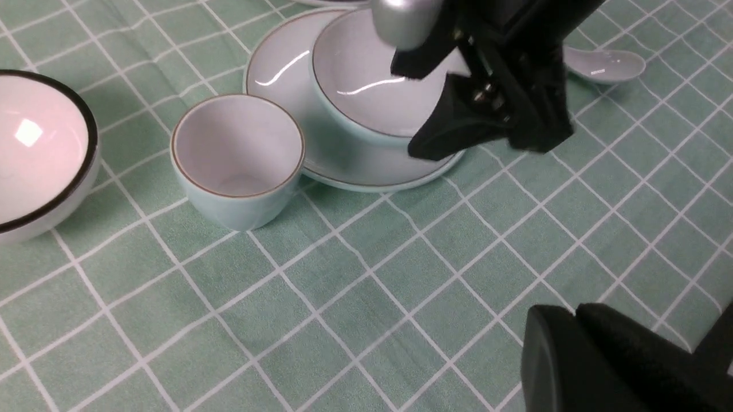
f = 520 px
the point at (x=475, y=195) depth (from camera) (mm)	392
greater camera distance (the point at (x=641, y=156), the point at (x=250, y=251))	point at (x=641, y=156)
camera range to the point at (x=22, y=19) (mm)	393
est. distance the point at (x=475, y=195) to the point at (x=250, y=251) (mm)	171
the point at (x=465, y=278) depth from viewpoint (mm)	358
